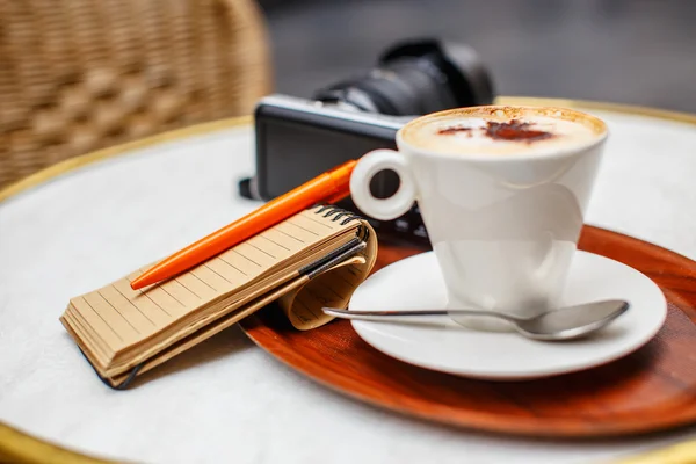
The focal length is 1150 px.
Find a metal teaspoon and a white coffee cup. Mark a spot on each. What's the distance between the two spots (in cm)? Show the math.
Metal teaspoon: at (527, 327), depth ≈ 48.7 cm
White coffee cup: at (492, 202), depth ≈ 47.8 cm
Offset across the image ≈ 5.5 cm
Depth offset = 48.7 - 47.8 = 0.9 cm
Straight-line distance = √(offset across the image² + depth offset²) = √(5.5² + 0.9²) = 5.6 cm
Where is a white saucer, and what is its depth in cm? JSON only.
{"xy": [512, 345], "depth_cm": 47.9}
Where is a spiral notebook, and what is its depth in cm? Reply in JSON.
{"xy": [225, 292], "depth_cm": 51.1}
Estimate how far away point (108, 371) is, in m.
0.494
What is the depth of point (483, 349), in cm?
47.7
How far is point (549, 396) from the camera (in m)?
0.464
